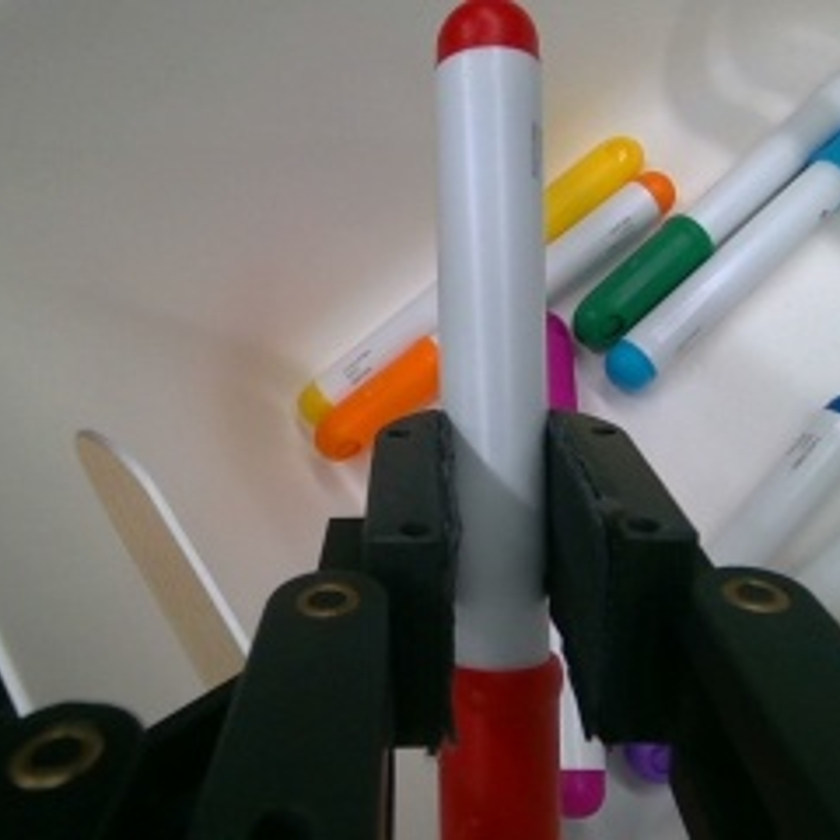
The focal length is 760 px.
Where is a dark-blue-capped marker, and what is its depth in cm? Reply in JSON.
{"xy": [817, 456], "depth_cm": 21.0}
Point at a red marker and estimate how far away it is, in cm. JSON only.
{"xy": [491, 264], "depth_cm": 9.0}
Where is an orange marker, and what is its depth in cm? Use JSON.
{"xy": [390, 397], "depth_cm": 23.0}
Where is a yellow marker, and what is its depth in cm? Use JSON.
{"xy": [600, 169], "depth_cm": 24.0}
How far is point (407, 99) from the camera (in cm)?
19.9
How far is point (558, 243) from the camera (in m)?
0.239
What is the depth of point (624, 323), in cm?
22.7
